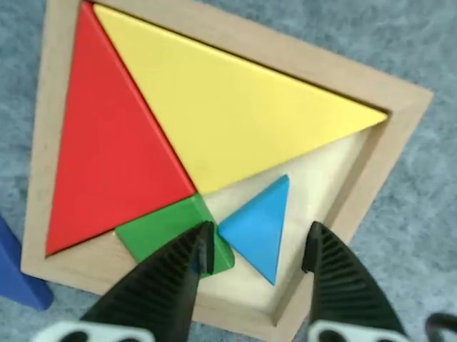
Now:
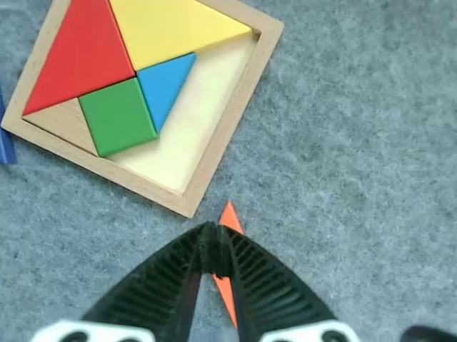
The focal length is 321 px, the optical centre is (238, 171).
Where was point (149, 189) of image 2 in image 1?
[229, 322]
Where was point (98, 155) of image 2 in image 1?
hidden
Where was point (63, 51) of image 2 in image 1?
[78, 172]
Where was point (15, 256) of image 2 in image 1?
out of view
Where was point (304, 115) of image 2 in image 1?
[442, 212]
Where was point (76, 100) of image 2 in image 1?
[112, 234]
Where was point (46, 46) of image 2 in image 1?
[49, 168]
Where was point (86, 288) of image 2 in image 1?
out of view
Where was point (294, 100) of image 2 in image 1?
[429, 193]
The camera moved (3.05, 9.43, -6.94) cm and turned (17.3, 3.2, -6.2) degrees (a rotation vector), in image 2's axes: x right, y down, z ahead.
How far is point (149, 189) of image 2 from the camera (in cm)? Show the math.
Same point in image 1: (229, 322)
Lens distortion: small
Corrected for the turn = (229, 322) rotated by (-17.3, -3.2, 6.2) degrees = (181, 463)
Parallax in y = 463 − 189 = 274 px
Pixels from centre = 463 − 171 = 292 px
Depth = (focal length × move down − pixels from centre × move ahead) / parallax = (321 × 9.43 − 292 × (-6.94)) / 274 = (3027.03 − (-2026.48)) / 274 = 5053.51 / 274 = 18.4 cm
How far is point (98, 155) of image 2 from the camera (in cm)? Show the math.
Same point in image 1: hidden, so can't triangulate
Depth by eye ≈ 18.3 cm
